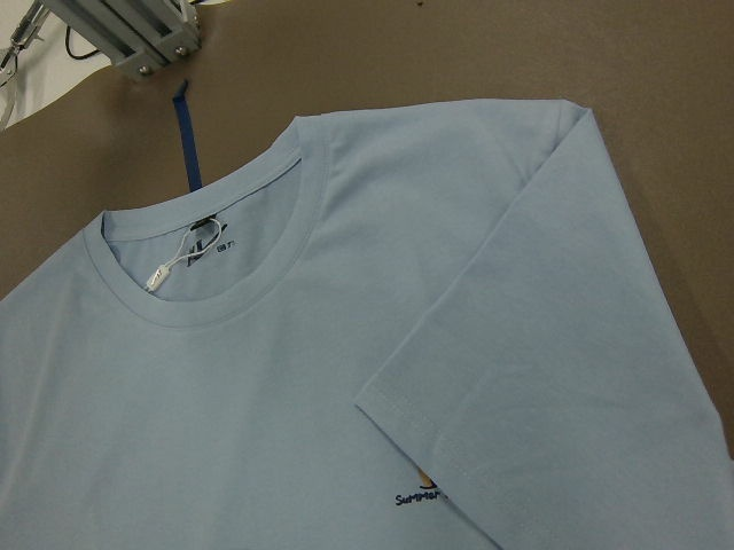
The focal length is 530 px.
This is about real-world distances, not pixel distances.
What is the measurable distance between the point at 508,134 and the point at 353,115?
10.0cm

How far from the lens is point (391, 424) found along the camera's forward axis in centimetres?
28.4

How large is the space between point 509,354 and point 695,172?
0.434ft

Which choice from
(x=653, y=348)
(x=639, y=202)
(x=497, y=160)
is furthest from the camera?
(x=497, y=160)

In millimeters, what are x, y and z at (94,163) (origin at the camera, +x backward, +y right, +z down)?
(-407, -210, -85)

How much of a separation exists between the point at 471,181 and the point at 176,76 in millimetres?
243

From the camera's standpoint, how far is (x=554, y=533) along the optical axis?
24.5 cm

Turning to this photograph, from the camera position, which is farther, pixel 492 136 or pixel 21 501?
pixel 21 501

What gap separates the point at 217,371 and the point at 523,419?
183 millimetres

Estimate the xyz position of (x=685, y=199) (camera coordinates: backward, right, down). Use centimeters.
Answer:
(-26.7, 16.0, -3.7)

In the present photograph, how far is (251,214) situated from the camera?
0.348 meters

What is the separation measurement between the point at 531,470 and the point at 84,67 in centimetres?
62.1

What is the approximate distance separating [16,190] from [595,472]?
45.9cm

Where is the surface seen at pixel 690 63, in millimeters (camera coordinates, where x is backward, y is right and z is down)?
(-284, 173, -113)

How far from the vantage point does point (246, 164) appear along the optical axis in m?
0.361

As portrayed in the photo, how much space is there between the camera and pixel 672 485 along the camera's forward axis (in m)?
0.231

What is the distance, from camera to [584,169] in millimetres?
281

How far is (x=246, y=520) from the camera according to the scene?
298 mm

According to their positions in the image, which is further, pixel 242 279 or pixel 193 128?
pixel 193 128

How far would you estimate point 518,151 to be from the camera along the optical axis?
0.985ft

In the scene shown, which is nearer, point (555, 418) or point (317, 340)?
point (555, 418)

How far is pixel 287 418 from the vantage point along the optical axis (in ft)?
1.002

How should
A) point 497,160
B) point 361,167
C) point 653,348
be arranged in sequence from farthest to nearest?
point 361,167, point 497,160, point 653,348
